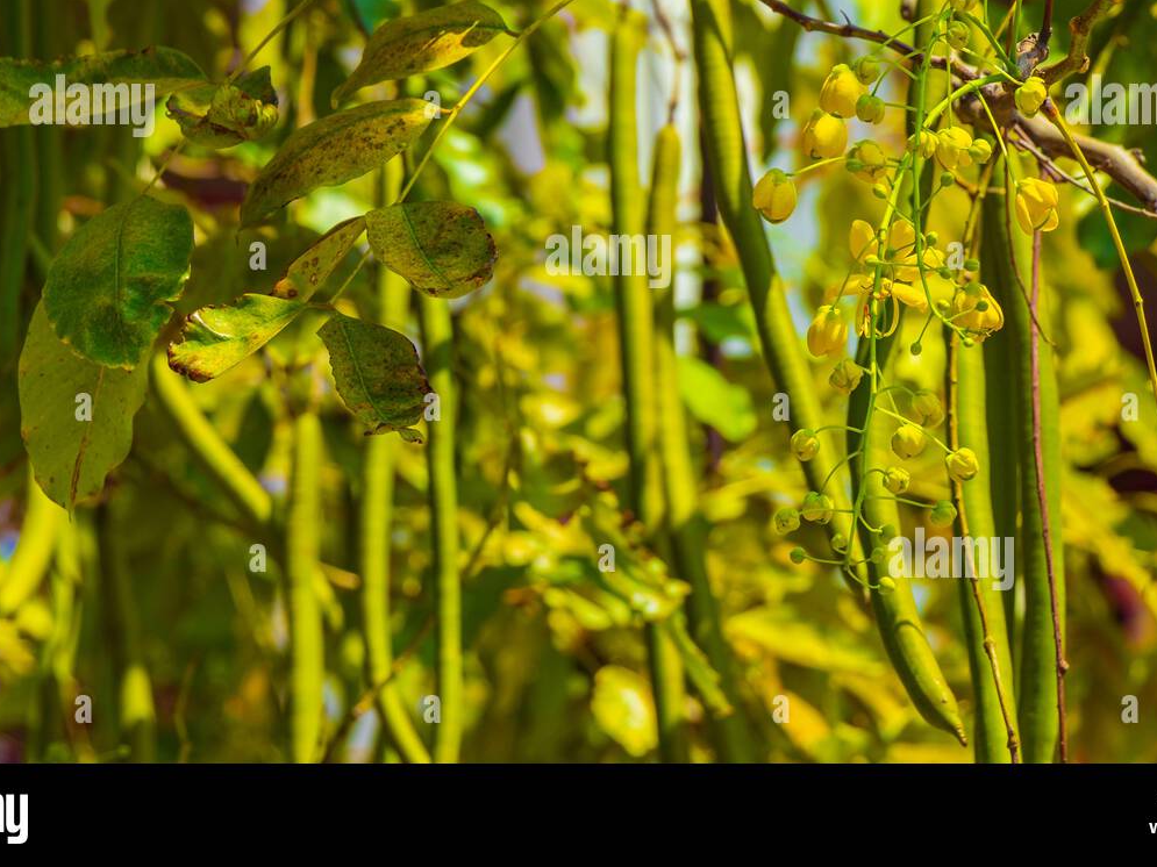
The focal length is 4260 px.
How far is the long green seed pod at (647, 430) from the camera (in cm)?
192.0
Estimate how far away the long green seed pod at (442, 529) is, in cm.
189.2
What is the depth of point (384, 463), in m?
1.939
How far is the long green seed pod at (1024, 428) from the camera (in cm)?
167.6
